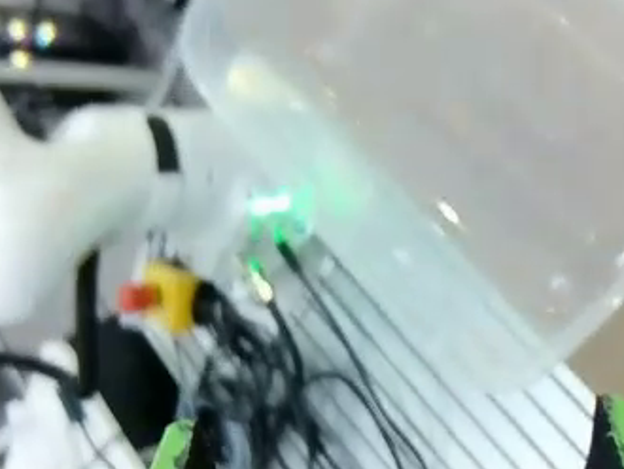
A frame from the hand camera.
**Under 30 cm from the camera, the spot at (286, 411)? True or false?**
false

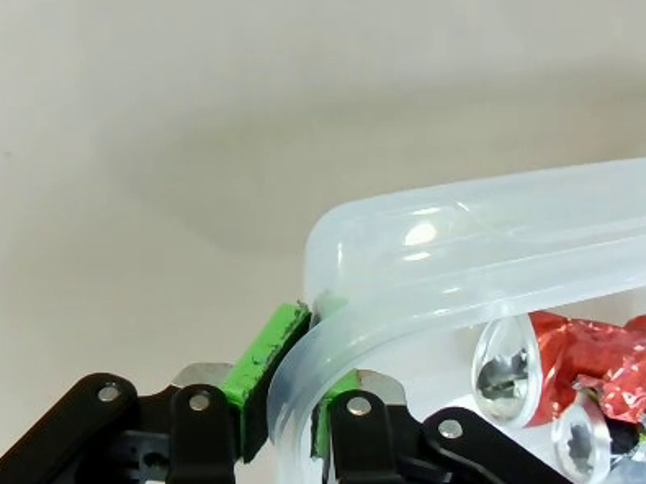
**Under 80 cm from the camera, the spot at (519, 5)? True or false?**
true

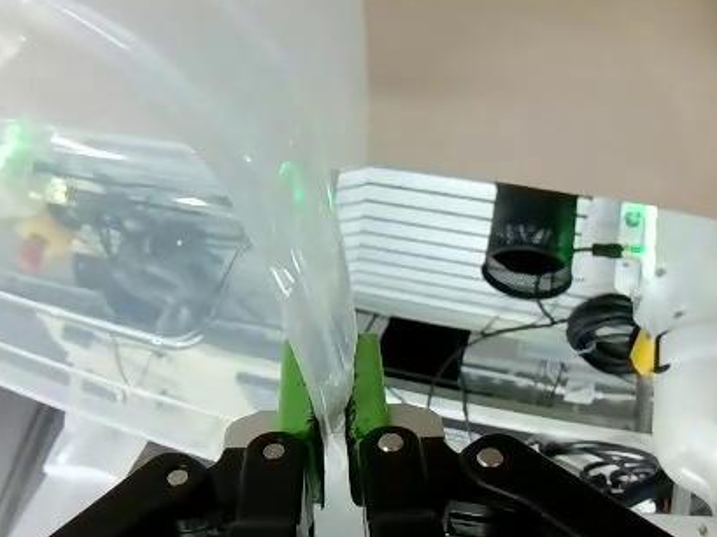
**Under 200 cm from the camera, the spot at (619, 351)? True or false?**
true

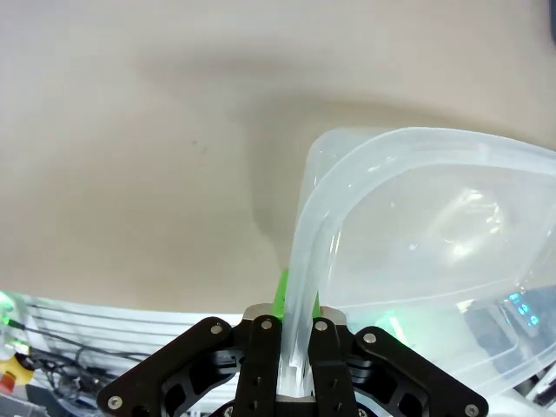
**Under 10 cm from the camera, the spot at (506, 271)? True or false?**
false

